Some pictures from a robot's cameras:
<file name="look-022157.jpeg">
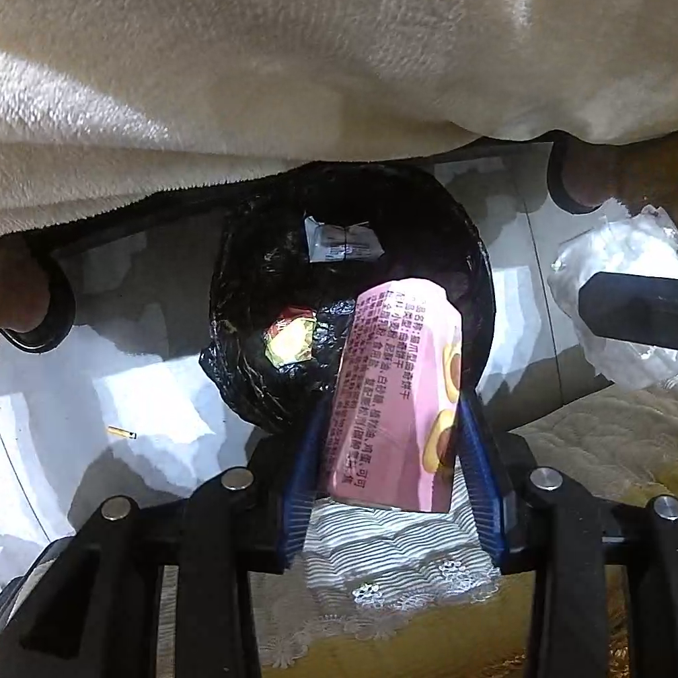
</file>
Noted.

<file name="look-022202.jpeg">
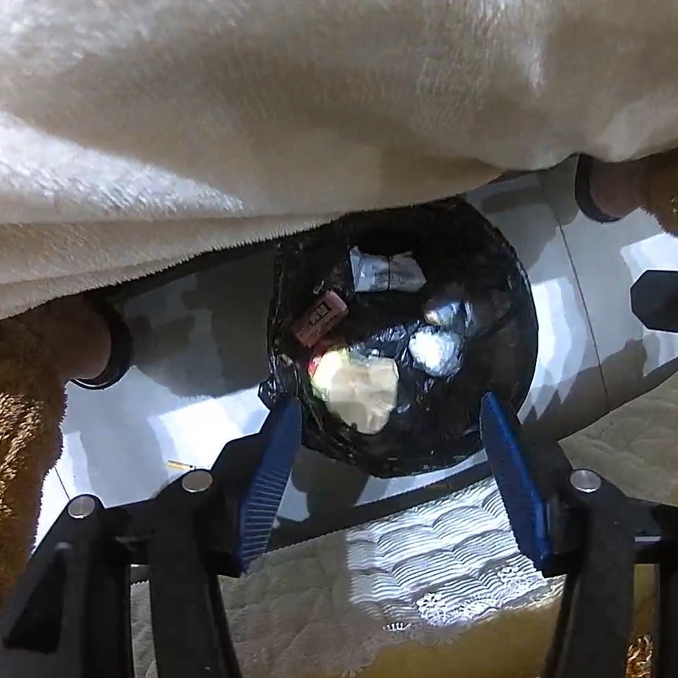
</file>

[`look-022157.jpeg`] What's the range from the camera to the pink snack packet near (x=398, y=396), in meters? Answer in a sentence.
The distance from the camera to the pink snack packet near (x=398, y=396) comes out to 0.100 m.

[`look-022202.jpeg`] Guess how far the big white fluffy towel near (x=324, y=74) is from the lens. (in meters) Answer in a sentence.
The depth of the big white fluffy towel near (x=324, y=74) is 0.074 m.

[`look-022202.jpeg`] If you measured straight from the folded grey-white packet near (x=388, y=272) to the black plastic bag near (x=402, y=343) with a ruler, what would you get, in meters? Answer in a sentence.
The Euclidean distance from the folded grey-white packet near (x=388, y=272) to the black plastic bag near (x=402, y=343) measures 0.081 m.

